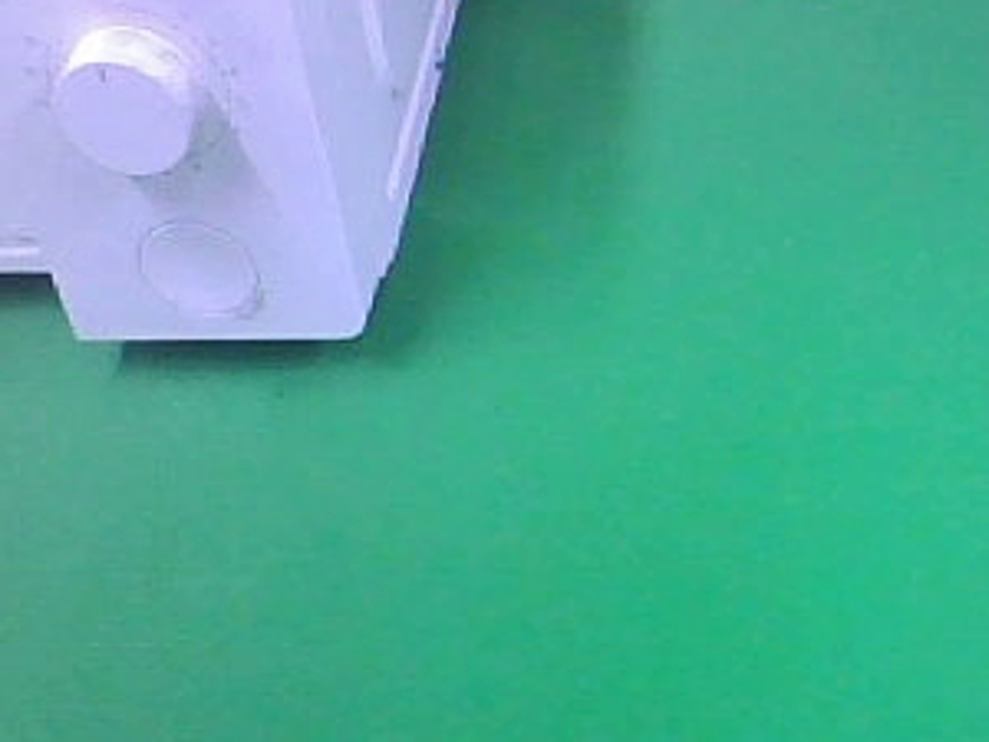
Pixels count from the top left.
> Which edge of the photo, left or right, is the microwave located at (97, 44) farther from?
right
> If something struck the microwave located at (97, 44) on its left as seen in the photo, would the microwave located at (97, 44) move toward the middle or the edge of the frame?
the middle
